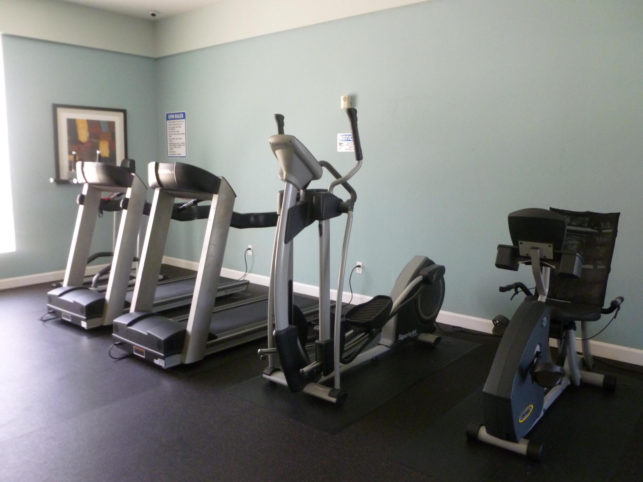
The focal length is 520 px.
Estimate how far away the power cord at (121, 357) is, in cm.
387.3
